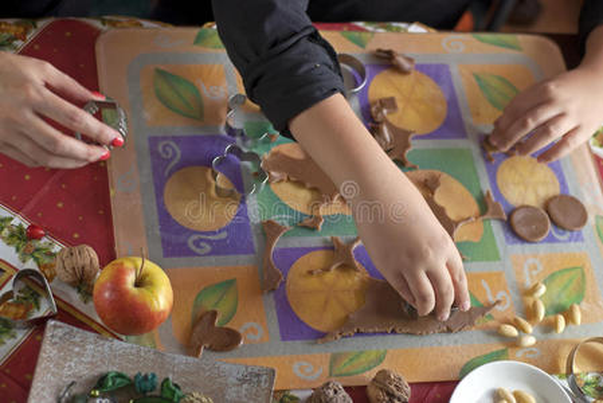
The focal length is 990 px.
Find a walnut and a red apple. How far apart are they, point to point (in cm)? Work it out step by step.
Walnut: at (78, 266), depth ≈ 85.1 cm
Red apple: at (133, 296), depth ≈ 83.0 cm
Gap in the image plane ≈ 5.6 cm
Depth gap = 85.1 − 83.0 = 2.1 cm
Straight-line distance = √(gap in the image plane² + depth gap²) = √(5.6² + 2.1²) = 6.0 cm
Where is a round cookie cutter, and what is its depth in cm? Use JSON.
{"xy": [114, 118], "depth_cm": 93.0}
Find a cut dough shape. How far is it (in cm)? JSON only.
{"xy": [398, 319], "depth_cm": 90.8}
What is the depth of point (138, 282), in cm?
84.9
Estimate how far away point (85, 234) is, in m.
0.892
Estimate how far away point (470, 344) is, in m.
0.915
